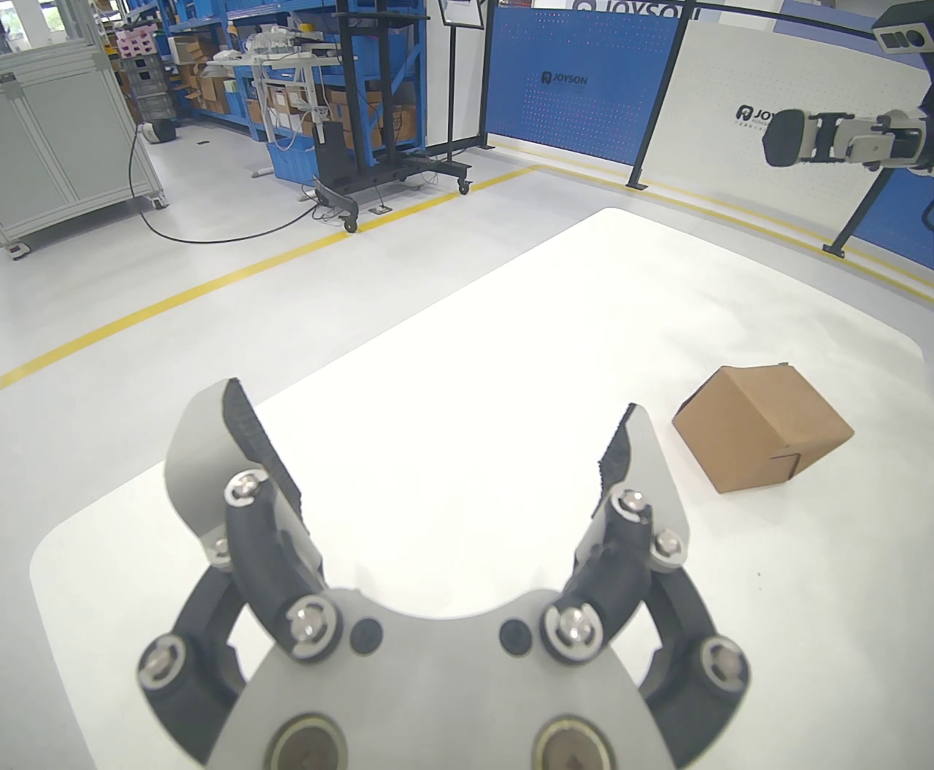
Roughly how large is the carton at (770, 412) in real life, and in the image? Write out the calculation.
Physical size ≈ 11.2 cm
Endpoints: (698, 462), (811, 386)
Apparent size = √((811 - 698)² + (462 - 386)²) = 136 px
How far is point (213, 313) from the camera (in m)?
1.46
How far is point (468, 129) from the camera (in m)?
3.22
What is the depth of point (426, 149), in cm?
290.8
